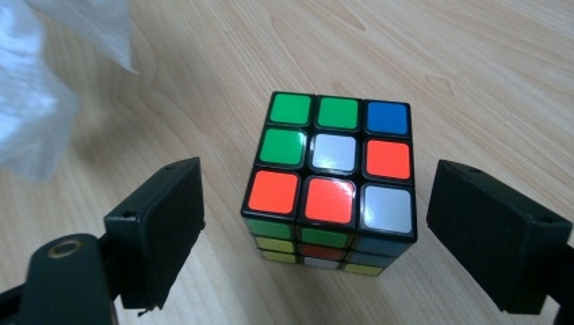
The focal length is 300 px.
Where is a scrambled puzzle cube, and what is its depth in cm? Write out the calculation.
Pixel: (329, 209)
Edge pixels: (251, 176), (413, 191)
Size in the image = √((413 − 251)² + (191 − 176)²) = 163 px
Real size ≈ 5.3 cm
Depth = focal length × real size ÷ size in the image = 300 × 5.3 ÷ 163 = 9.8 cm
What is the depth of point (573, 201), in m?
0.148
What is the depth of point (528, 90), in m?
0.187
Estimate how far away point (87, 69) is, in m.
0.223
